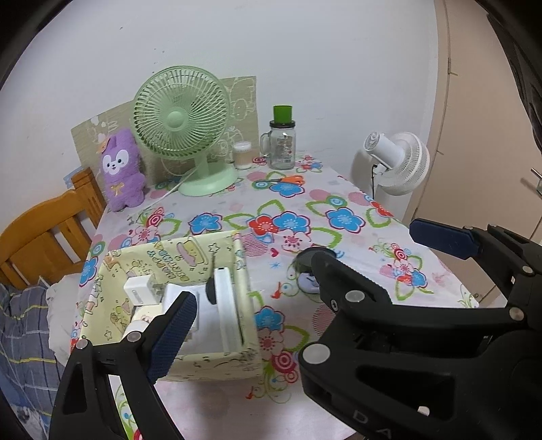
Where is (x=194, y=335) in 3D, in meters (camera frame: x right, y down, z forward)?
(-0.101, 0.128, 0.232)

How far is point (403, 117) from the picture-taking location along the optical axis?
2.553 feet

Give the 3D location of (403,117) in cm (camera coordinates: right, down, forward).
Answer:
(66.4, -60.6, 77.7)

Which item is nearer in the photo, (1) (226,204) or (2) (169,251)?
(2) (169,251)

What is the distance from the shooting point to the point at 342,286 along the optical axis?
84 mm

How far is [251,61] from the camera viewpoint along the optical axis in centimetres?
45.3

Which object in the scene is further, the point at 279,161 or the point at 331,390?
the point at 279,161

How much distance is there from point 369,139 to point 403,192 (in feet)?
0.804

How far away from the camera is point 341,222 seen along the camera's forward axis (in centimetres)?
40.3

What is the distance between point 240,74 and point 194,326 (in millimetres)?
640

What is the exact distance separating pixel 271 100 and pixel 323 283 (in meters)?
0.658

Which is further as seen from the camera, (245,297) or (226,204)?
(226,204)

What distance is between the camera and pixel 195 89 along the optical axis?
0.303 m

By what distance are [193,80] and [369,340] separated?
1.454 feet

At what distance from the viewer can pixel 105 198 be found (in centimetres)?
51.1

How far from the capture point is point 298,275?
312mm

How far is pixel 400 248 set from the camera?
1.128ft

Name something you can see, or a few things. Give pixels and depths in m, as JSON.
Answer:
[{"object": "floral tabletop", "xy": [339, 203], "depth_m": 0.451}, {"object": "yellow storage box", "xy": [163, 250], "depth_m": 0.237}]
